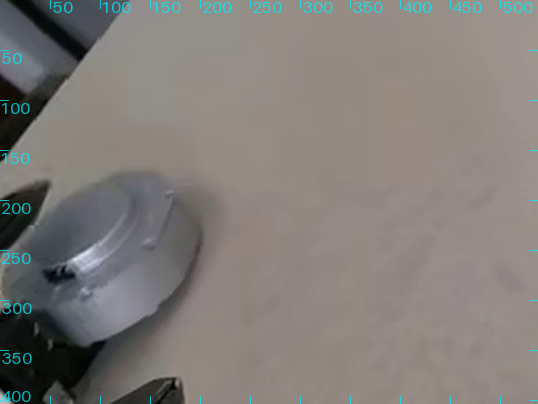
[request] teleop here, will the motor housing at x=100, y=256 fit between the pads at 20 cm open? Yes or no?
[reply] yes
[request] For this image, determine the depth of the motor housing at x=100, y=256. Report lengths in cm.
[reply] approx. 36 cm
